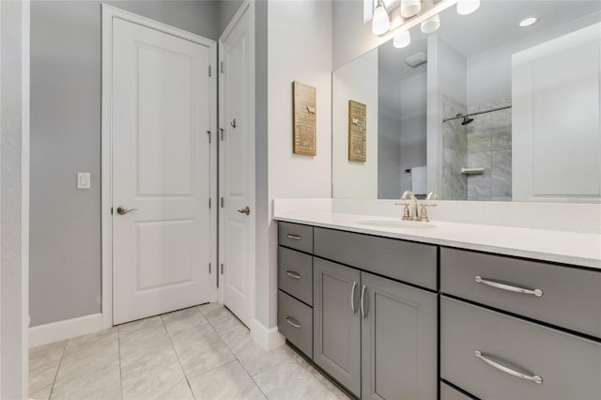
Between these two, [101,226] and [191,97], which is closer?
[101,226]

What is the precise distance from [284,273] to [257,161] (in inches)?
29.6

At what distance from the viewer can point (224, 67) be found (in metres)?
2.25

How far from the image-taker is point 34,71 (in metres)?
1.67

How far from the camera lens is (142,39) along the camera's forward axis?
2021 mm

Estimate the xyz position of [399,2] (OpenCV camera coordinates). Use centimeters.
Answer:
(61, -121, 159)

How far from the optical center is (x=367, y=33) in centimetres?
176

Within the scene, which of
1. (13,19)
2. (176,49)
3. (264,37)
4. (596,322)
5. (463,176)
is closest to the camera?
(596,322)

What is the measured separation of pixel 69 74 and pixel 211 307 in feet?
6.60

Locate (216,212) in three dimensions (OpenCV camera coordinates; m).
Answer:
(-0.76, 0.11, 2.34)

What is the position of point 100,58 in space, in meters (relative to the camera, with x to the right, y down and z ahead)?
(-1.44, -1.02, 1.87)

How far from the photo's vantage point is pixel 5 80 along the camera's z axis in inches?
32.6

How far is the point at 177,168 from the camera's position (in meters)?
2.17

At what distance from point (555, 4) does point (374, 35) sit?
2.97 feet

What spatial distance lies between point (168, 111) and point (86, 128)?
563 millimetres

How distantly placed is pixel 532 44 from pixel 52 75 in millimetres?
2714

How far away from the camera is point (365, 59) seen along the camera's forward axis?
179 centimetres

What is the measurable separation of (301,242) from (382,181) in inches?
27.8

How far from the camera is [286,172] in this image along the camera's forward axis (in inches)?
67.7

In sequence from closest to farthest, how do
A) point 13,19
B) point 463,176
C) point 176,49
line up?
point 13,19 < point 463,176 < point 176,49

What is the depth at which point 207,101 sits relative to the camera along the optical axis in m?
2.29

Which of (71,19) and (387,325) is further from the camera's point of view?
(71,19)

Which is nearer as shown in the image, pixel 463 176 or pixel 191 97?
pixel 463 176
